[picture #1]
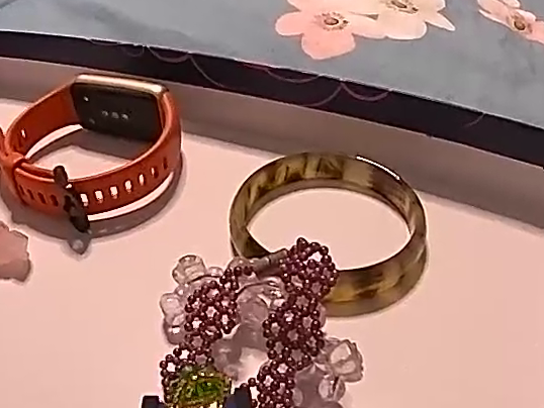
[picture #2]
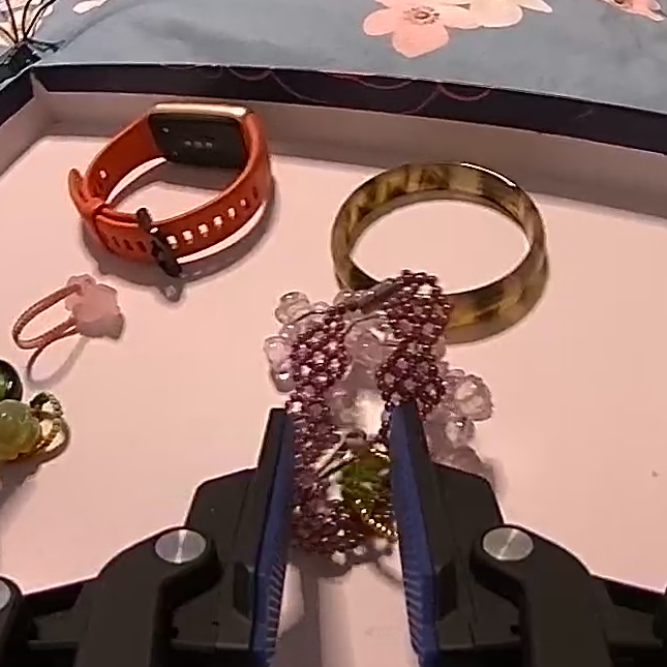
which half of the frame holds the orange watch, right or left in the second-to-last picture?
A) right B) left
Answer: B
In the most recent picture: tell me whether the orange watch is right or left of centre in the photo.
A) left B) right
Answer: A
